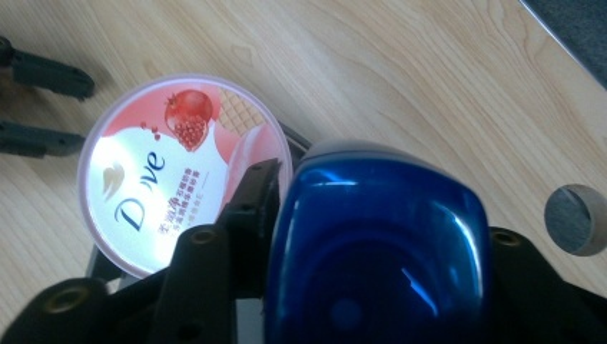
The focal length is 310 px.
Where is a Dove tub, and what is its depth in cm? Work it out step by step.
Location: (183, 172)
Endpoints: (85, 217), (265, 107)
Size in pixels = sqrt((265 - 85)**2 + (217 - 107)**2) = 211 px
Physical size ~ 9.3 cm
Distance = focal length * physical size / size in pixels = 310 * 9.3 / 211 = 13.7 cm
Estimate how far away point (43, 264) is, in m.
0.20
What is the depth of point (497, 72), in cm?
22.7
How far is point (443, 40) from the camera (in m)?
0.23
